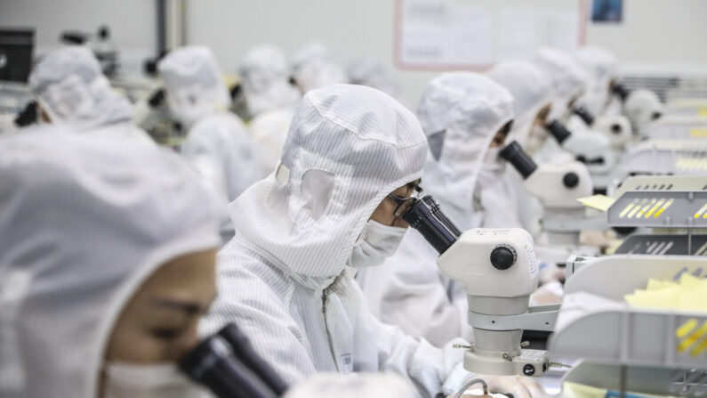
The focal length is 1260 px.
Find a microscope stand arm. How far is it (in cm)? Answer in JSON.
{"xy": [518, 320], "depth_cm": 175.4}
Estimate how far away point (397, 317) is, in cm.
227.7
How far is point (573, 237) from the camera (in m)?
2.639
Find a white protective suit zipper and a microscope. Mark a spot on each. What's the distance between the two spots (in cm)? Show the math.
White protective suit zipper: pixel (327, 326), depth ~ 179.8 cm
Microscope: pixel (491, 288), depth ~ 173.7 cm
Difference in the image plane ~ 23.3 cm
Depth difference = 179.8 - 173.7 = 6.1 cm
Distance = sqrt(difference in the image plane**2 + depth difference**2) = sqrt(23.3**2 + 6.1**2) = 24.1 cm
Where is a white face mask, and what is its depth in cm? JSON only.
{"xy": [375, 245], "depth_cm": 182.2}
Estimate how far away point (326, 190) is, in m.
1.721
